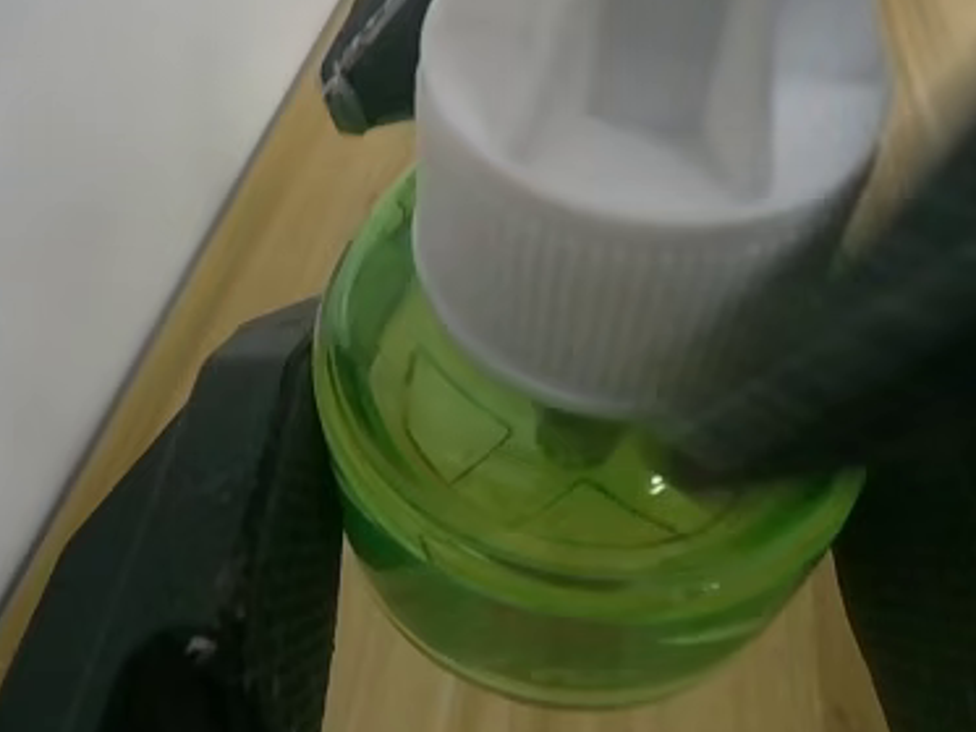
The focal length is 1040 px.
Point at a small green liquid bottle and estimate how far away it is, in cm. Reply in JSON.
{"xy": [527, 542], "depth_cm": 6.7}
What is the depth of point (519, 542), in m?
0.067
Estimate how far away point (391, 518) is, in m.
0.070
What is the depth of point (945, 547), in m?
0.066
